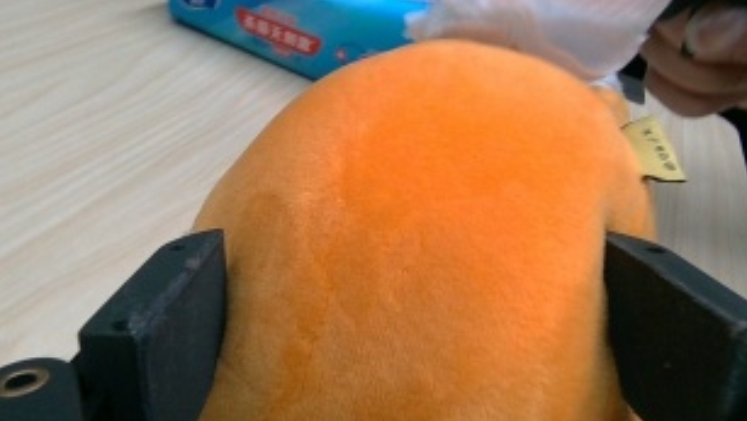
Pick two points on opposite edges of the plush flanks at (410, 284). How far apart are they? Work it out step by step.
True span ≈ 6.1 cm
Opposite edges: (226, 274), (603, 295)
Span in the image = √((603 − 226)² + (295 − 274)²) = 378 px
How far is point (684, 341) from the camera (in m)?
0.071
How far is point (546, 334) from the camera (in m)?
0.075
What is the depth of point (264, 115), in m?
0.293
